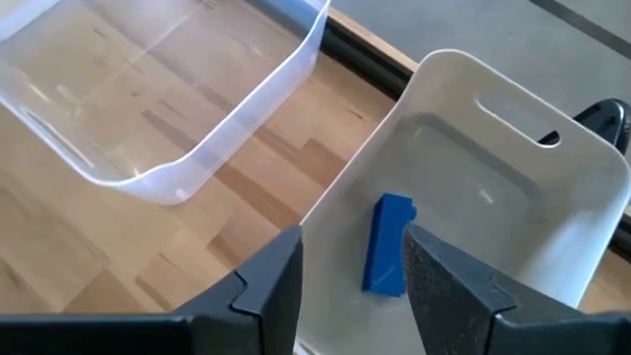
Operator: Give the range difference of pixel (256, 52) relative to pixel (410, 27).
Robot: -1.07m
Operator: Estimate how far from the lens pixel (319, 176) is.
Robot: 0.28m
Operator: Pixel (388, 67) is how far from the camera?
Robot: 0.29m
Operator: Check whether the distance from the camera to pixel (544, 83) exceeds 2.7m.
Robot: no
